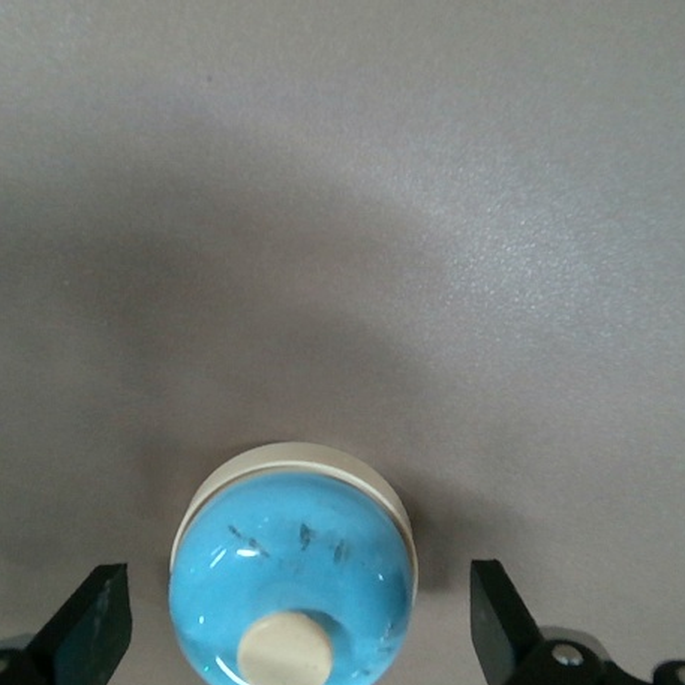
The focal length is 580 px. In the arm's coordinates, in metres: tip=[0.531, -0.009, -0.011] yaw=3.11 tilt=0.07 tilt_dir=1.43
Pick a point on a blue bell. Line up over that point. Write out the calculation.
Blue bell: pixel (293, 600)
Spot straight below the gripper: (299, 573)
Error right in the picture ≈ 0.001 m
Error up in the picture ≈ 0.018 m (measured in the arm's xy plane; from this camera angle, the point appears below the landing spot)
Picture right, in the arm's axes = (cos(yaw), sin(yaw)) = (cos(3.11), sin(3.11)) = (-1.000, 0.032)
Picture up, in the arm's axes = (-sin(yaw), cos(yaw)) = (-0.032, -1.000)
Move = error right × picture right + error up × picture up = 0.001 × (-1.000, 0.032) + 0.018 × (-0.032, -1.000) = (-0.002, -0.018) m
New position = tip + move = (0.531, -0.009) + (-0.002, -0.018) = (0.529, -0.027) m
Distance to move = √((-0.002)² + (-0.018)²) = 0.018 m
Lined up before moving (within 0.02 m)? 0.018 < 0.02, so yes
